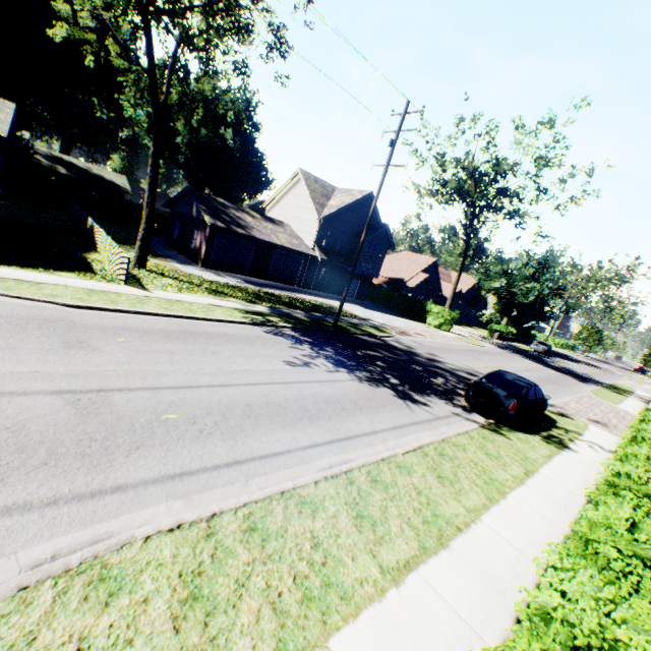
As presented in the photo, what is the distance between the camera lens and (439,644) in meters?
3.71

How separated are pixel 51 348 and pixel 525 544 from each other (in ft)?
34.4

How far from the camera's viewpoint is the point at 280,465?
599cm

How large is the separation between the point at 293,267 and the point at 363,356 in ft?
60.0

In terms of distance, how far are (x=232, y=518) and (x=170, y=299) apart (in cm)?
1142

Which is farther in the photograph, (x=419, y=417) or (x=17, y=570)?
(x=419, y=417)

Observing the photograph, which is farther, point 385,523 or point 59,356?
point 59,356

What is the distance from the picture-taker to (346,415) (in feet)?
28.6

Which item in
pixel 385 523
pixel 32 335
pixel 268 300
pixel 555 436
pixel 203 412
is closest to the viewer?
pixel 385 523

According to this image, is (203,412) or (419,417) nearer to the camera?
(203,412)

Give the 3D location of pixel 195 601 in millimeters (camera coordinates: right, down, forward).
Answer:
(-1341, 2855, 3365)

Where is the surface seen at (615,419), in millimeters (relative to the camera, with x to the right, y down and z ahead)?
(16492, 5343, 18484)

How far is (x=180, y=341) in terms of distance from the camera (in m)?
10.1

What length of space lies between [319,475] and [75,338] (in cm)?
703

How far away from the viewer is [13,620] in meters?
2.80

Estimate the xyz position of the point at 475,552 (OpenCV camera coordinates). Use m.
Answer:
(2.41, 3.66, 5.24)

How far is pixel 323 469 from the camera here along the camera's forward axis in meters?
6.27

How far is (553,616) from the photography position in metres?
2.46

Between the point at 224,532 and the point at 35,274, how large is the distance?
12.5 m

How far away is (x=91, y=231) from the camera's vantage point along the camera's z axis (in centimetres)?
2212

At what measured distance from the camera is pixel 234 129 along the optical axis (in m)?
56.8

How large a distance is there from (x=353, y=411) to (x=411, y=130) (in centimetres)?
1425

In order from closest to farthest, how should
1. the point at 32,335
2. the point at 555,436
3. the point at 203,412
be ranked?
the point at 203,412
the point at 32,335
the point at 555,436
